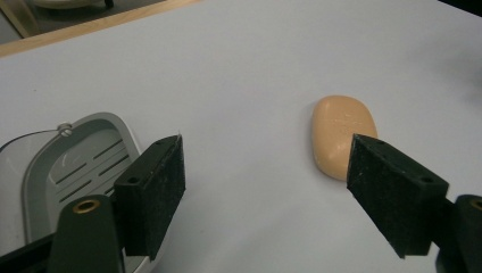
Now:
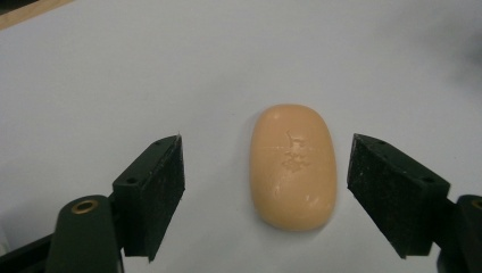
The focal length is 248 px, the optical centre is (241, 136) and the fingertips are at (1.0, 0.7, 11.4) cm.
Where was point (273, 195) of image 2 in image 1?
[330, 157]
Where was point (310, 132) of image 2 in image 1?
[358, 116]
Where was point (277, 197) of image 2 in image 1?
[334, 158]
